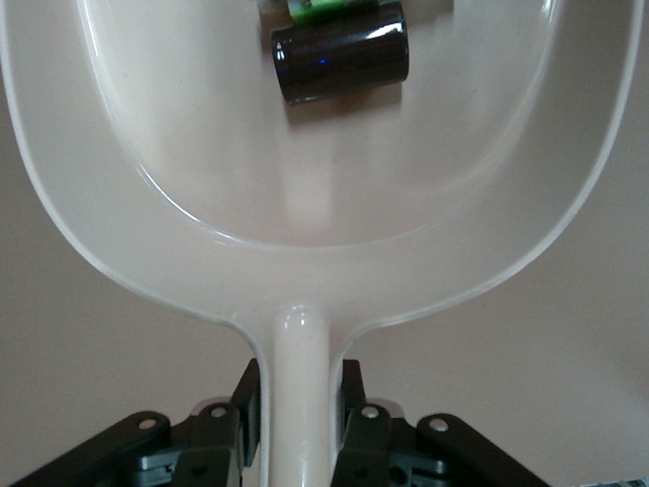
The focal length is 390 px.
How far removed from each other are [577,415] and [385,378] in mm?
242

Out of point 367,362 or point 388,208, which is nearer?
point 388,208

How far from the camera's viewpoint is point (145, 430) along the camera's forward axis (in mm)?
106

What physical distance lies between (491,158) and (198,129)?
0.450 ft

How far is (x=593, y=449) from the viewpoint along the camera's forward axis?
483 mm

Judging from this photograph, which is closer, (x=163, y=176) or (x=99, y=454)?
(x=99, y=454)

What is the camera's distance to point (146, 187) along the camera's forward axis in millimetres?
181

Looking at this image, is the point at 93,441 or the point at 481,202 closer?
the point at 93,441

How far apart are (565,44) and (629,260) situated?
0.37 metres

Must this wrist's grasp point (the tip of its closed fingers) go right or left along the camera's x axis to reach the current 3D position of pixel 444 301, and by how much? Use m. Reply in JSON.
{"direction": "right", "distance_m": 0.054}

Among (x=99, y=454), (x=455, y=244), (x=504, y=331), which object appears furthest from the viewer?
(x=504, y=331)

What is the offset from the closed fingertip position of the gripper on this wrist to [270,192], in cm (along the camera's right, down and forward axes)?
(-1.7, -8.9, 2.6)

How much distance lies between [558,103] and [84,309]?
1.366 ft

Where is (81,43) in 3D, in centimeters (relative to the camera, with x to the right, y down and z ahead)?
(-11.0, -9.1, 17.4)

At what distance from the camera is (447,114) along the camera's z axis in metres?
0.18

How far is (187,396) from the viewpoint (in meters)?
0.44

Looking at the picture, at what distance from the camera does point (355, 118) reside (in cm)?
18.7

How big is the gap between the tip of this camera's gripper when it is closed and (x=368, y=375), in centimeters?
28.7

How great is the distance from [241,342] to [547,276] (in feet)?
1.09

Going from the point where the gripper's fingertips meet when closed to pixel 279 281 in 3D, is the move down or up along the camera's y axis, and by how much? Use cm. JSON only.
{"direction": "up", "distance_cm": 4.8}

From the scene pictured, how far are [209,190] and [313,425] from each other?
0.382 feet

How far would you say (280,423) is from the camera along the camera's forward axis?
129 mm

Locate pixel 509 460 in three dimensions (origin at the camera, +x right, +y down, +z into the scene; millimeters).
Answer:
(44, 52, 95)

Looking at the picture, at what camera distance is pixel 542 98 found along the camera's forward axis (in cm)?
16.4

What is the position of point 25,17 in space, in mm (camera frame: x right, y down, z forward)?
(-115, -88, 149)

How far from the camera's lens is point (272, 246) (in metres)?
0.19

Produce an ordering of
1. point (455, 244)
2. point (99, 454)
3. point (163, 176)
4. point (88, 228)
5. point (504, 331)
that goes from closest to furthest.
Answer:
point (99, 454) < point (88, 228) < point (455, 244) < point (163, 176) < point (504, 331)
